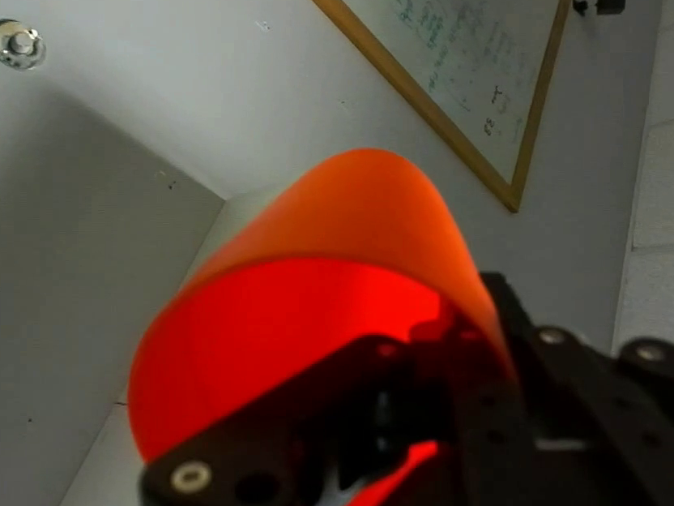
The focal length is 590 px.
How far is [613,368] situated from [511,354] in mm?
20

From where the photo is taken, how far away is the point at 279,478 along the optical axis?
0.286ft

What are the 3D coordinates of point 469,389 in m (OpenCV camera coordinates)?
(0.022, 0.023, 0.099)

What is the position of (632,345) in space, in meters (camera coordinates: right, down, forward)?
(0.061, 0.019, 0.120)

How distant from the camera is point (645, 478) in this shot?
7.8 centimetres

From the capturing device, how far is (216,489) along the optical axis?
84 millimetres

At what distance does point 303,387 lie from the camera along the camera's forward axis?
0.107 metres

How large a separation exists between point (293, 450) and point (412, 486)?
19 mm

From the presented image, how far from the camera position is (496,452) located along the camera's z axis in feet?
0.274

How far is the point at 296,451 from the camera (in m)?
0.094

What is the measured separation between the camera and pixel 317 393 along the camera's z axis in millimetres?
105

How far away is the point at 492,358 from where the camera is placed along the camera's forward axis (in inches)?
4.62

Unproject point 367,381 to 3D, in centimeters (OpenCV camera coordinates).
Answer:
(0.6, 2.4, 10.9)

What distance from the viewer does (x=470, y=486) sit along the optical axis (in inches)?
2.95
